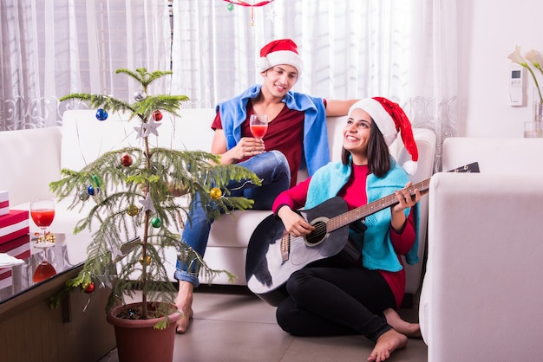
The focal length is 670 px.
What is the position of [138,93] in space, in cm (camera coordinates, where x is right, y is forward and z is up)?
(-40, 200, 26)

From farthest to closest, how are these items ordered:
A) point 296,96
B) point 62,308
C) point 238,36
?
point 238,36 → point 296,96 → point 62,308

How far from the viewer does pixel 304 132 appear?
3182 millimetres

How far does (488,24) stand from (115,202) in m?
2.38

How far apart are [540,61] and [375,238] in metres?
1.56

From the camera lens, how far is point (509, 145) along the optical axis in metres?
2.81

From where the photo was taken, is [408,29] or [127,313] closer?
[127,313]

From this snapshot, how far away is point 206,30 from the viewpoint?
3.92 metres

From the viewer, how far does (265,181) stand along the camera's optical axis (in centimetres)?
298

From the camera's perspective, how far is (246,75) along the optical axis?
3.90 meters

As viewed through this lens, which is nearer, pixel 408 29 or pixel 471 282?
pixel 471 282

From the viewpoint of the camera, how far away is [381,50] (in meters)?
3.65

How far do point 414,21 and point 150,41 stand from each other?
1.54 metres

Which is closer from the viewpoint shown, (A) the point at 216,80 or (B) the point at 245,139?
(B) the point at 245,139

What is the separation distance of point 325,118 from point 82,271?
1609 millimetres

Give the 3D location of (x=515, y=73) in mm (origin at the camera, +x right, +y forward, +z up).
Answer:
(1261, 3471, 558)

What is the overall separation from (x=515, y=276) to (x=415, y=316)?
3.68 feet

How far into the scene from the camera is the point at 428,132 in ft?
10.8

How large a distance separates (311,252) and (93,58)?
2262 millimetres

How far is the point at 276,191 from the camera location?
9.89 feet

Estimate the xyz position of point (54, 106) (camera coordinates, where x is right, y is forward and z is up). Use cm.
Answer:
(-135, 416, 46)

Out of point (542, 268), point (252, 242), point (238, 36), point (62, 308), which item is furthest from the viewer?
point (238, 36)

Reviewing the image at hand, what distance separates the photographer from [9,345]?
1.79 metres
